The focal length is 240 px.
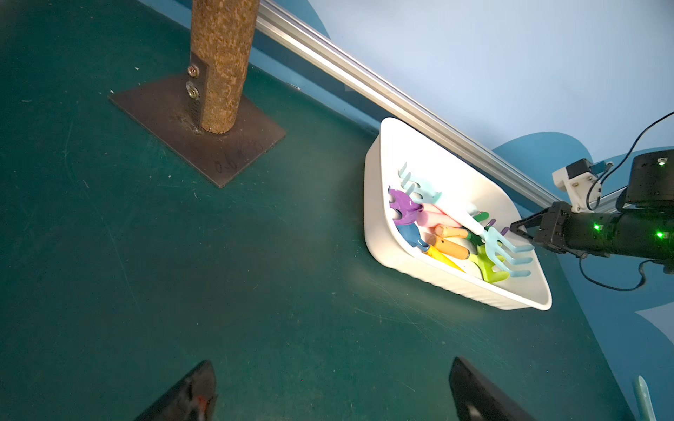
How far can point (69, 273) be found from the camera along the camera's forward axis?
174 millimetres

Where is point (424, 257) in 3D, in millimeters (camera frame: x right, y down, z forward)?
(104, 37, 270)

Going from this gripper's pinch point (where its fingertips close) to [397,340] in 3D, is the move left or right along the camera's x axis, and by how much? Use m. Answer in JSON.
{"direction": "right", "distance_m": 0.077}

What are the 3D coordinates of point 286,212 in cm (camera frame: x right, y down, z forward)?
(-5.7, -1.1, 28.7)

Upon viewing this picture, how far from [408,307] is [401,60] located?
377 millimetres

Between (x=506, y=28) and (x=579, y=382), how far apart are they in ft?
1.96

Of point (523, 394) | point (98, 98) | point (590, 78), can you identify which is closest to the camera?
point (98, 98)

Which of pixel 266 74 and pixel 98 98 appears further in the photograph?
pixel 266 74

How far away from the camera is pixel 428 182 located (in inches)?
17.54

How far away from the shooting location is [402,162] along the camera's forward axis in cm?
42.9

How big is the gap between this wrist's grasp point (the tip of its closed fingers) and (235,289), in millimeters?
158

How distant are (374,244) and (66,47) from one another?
0.39 metres

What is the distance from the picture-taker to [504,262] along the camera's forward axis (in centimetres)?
43.7

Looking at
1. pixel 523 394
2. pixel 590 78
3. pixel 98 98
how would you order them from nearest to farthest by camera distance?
pixel 98 98 < pixel 523 394 < pixel 590 78

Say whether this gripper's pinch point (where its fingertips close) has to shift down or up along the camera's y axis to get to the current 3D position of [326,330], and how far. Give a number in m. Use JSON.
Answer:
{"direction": "down", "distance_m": 0.055}

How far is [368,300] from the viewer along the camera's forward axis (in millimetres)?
288

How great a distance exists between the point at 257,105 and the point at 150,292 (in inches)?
10.40

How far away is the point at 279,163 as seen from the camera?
314 mm

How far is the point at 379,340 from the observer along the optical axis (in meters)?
0.27

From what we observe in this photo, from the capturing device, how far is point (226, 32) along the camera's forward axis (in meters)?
0.20

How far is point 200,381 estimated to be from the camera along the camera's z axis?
0.08 m

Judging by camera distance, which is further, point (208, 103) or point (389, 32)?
point (389, 32)

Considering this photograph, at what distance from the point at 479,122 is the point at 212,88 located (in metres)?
0.49

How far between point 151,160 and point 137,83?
100 mm

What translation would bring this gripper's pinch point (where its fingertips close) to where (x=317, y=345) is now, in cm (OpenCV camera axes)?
(-1.6, 6.5, 14.1)

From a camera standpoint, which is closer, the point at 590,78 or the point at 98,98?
the point at 98,98

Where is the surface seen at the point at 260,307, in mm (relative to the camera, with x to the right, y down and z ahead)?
(-70, 76, 227)
